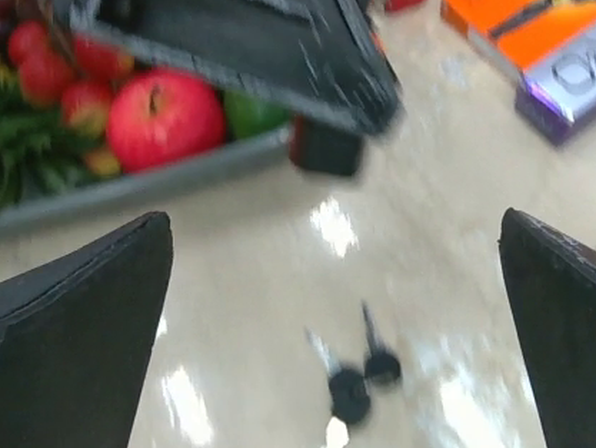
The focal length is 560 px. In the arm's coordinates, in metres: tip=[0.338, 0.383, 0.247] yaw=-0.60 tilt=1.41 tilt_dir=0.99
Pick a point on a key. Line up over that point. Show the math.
Key: pixel (380, 365)
Going straight down, the gripper lands at: (375, 372)
Error right in the image: about 0.004 m
Error up in the image: about 0.004 m
Image right, in the arm's axes = (cos(yaw), sin(yaw)) = (cos(-0.60), sin(-0.60)) = (0.825, -0.565)
Image up, in the arm's axes = (-sin(yaw), cos(yaw)) = (0.565, 0.825)
Move = error right * image right + error up * image up = 0.004 * (0.825, -0.565) + 0.004 * (0.565, 0.825) = (0.006, 0.001) m
Target = tip + move = (0.338, 0.383) + (0.006, 0.001) = (0.344, 0.384) m
Length of the move = sqrt(0.006^2 + 0.001^2) = 0.006 m
Lined up to begin with (within 0.02 m)? 0.006 < 0.02, so yes
